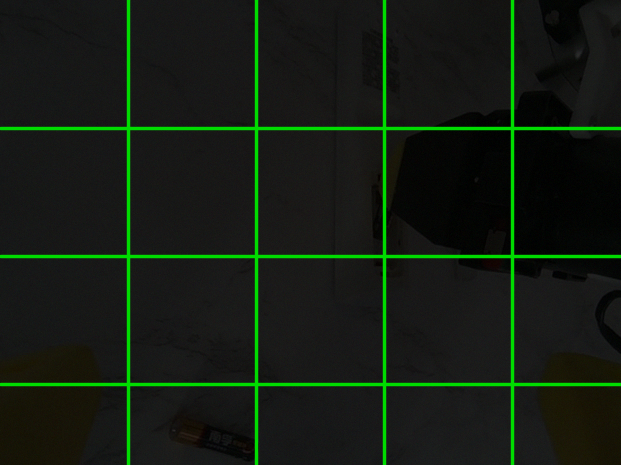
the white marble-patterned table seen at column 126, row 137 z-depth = 18.9 centimeters
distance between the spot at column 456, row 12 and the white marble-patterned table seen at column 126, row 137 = 29.1 centimeters
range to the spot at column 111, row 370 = 17.8 centimeters
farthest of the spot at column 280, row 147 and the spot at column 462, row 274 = The spot at column 462, row 274
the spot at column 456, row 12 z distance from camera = 35.4 centimeters
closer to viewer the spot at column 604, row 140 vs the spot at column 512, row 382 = The spot at column 604, row 140
